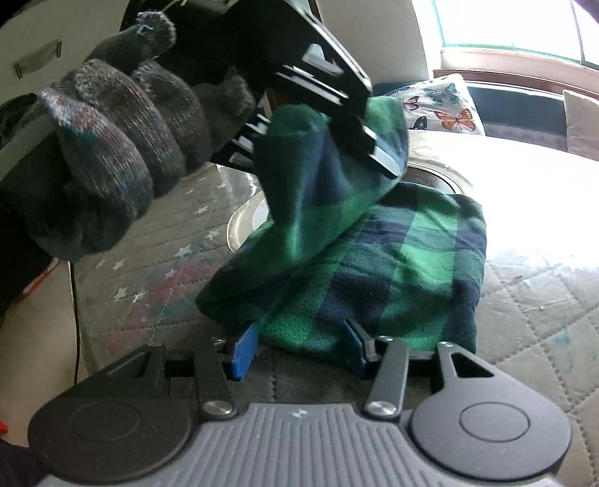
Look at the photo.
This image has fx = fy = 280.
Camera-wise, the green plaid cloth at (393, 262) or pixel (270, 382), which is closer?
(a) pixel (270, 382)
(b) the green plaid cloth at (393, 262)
(a) pixel (270, 382)

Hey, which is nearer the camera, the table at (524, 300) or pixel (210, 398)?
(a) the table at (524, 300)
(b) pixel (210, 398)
(b) pixel (210, 398)

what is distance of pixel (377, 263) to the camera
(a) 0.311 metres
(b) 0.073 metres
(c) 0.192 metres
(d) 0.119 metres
(c) 0.192 metres

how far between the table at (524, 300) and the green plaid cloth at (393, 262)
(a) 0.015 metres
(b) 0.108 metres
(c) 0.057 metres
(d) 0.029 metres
(b) 0.108 metres

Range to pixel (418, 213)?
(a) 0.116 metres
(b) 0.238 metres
(b) 0.238 metres

